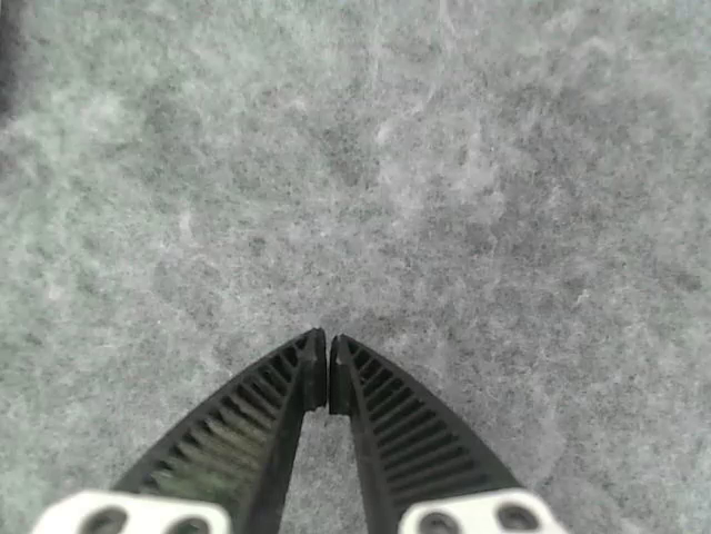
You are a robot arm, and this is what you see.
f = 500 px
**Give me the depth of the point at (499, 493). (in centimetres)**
Looks like 7.8 cm.

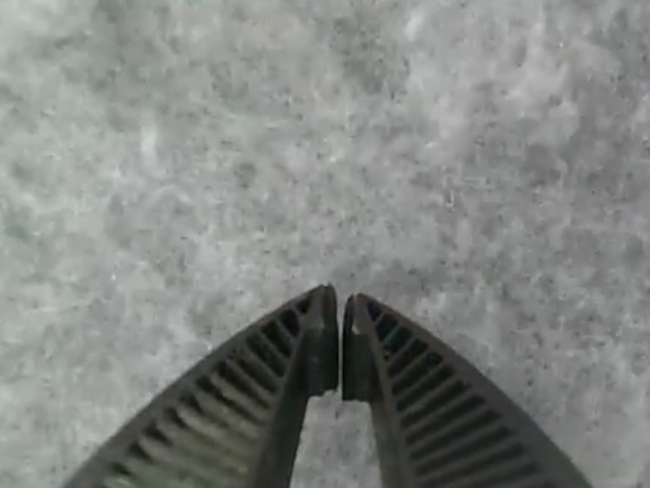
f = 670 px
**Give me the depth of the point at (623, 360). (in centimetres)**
Looks like 13.7 cm.

